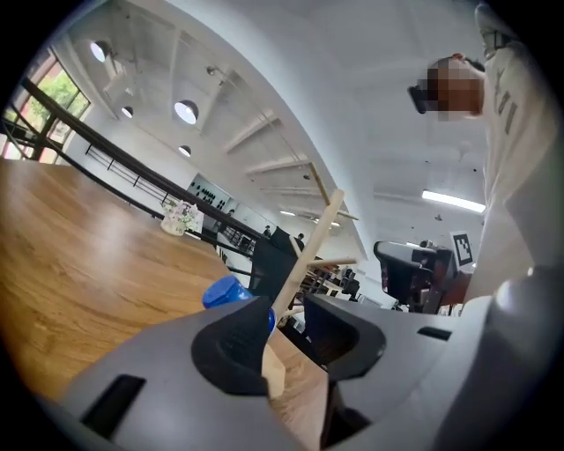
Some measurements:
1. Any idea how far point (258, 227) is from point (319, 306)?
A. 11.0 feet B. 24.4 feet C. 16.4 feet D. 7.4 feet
B
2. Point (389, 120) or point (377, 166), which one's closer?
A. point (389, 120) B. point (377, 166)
A
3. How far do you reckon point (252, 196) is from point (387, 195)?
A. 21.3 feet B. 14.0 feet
A
